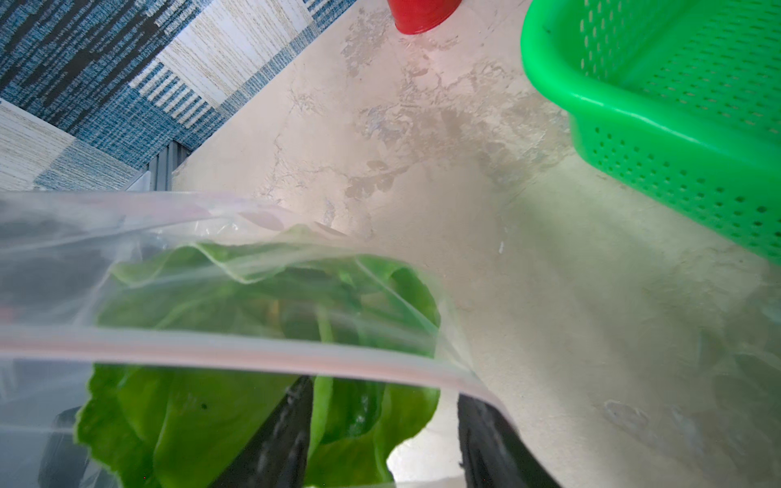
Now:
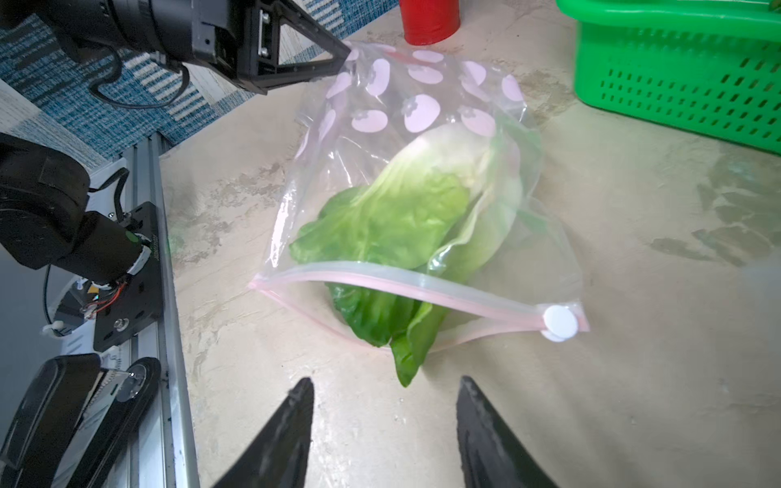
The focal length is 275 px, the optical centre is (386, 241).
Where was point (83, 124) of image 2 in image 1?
[111, 144]
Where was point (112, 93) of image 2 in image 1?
[126, 113]
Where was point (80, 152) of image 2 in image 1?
[116, 167]
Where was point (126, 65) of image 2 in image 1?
[130, 85]
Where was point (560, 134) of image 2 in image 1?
[537, 205]
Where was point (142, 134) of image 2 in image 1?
[161, 145]
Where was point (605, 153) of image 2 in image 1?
[586, 246]
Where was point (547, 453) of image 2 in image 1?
out of view
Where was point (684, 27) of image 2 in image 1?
[674, 147]
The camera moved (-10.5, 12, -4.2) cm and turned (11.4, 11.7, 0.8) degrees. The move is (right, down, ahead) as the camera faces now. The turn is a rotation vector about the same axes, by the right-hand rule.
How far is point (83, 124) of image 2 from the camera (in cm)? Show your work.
Match in image 1: (111, 144)
Lens distortion: small
With the camera's turn undone = (111, 144) rotated by (-11.4, -11.7, -0.8) degrees = (-11, 190)
Disparity in x = -11 − 83 = -94 px
Pixels from centre = -11 − 386 = -397 px
Depth = (focal length × move right − pixels from centre × move ahead) / disparity = (275 × (-10.5) − (-397) × (-4.2)) / (-94) = (-2887.5 − 1667.4) / (-94) = -4554.9 / (-94) = 48.5 cm
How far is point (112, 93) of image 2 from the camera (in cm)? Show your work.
Match in image 1: (126, 113)
Lens distortion: small, but non-square pixels can throw off triangulation
Depth ≈ 47.4 cm
